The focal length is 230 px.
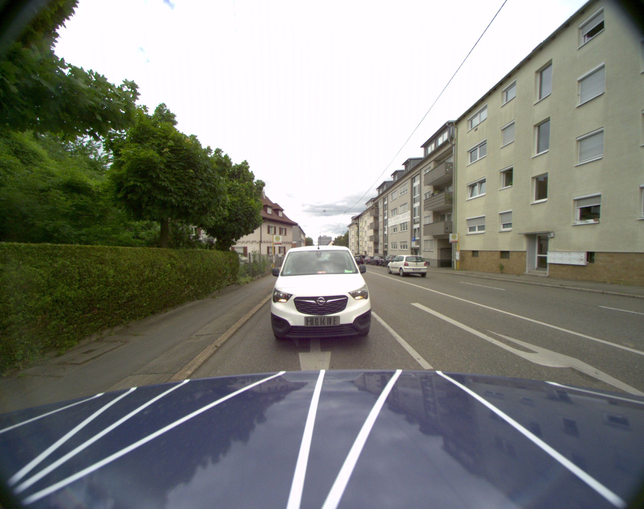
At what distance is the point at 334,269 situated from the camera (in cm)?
546

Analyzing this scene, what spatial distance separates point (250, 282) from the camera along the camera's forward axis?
42.6ft

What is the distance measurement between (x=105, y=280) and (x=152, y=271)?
1104mm

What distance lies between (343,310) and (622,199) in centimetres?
1411

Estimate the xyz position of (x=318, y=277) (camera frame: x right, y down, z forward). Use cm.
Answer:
(-11, 45, 491)

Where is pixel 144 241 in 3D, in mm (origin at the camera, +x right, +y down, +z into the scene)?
(-8221, -697, 10397)

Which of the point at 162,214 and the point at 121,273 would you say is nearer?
the point at 121,273

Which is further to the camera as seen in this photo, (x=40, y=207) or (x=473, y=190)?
(x=473, y=190)

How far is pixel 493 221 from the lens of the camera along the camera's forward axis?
16.5m

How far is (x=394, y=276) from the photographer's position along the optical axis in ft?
52.0

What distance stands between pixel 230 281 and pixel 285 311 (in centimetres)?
732

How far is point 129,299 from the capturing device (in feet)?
14.5

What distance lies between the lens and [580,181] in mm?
11066

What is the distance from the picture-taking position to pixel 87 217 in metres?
8.87

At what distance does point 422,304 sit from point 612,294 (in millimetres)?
7805

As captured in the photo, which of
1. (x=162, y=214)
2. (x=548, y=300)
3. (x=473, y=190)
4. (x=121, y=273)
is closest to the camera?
(x=121, y=273)

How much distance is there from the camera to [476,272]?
17.6 metres

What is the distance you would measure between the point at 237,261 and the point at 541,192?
60.9 ft

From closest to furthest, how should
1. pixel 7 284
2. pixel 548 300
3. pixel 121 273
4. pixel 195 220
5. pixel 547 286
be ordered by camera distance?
1. pixel 7 284
2. pixel 121 273
3. pixel 195 220
4. pixel 548 300
5. pixel 547 286

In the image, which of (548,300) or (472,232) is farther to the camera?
(472,232)

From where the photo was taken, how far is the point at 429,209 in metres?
24.0

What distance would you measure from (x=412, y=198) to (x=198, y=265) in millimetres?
29313

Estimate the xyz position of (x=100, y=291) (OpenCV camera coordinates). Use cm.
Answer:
(-376, 58, 382)
